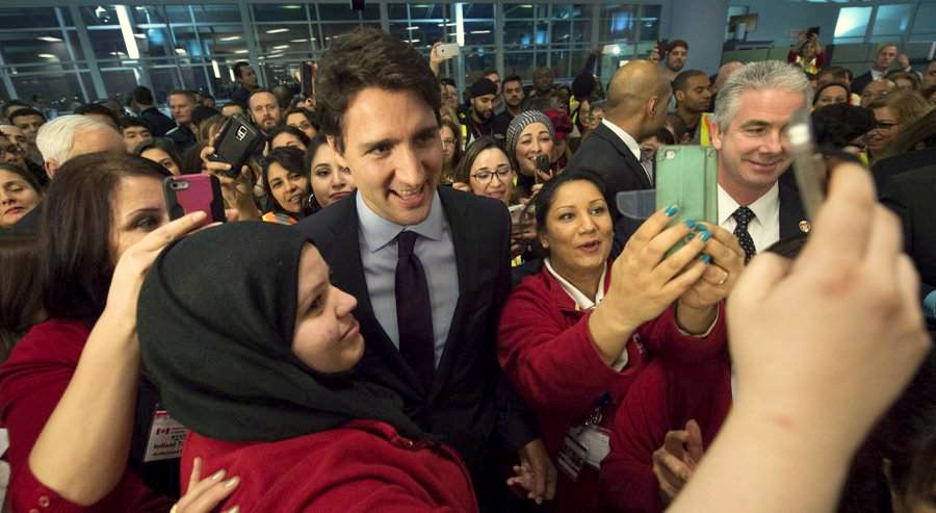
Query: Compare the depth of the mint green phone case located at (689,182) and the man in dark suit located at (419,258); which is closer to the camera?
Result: The mint green phone case
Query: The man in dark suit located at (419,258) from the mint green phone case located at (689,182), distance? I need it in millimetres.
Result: Approx. 490 mm
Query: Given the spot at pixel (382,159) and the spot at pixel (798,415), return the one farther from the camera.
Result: The spot at pixel (382,159)
